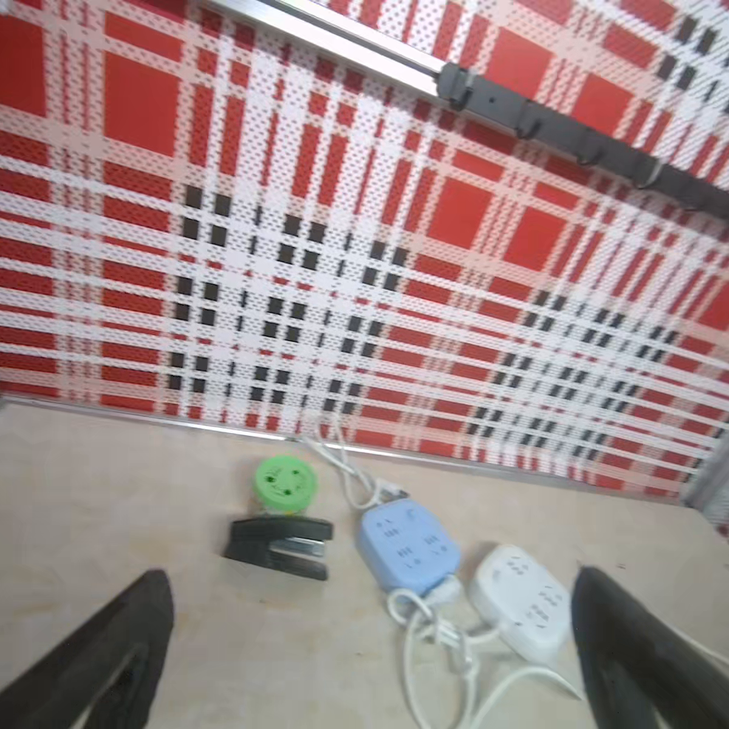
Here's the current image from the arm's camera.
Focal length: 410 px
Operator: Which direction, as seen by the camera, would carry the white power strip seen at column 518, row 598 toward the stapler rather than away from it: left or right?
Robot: left
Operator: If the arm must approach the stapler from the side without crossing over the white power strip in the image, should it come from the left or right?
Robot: left
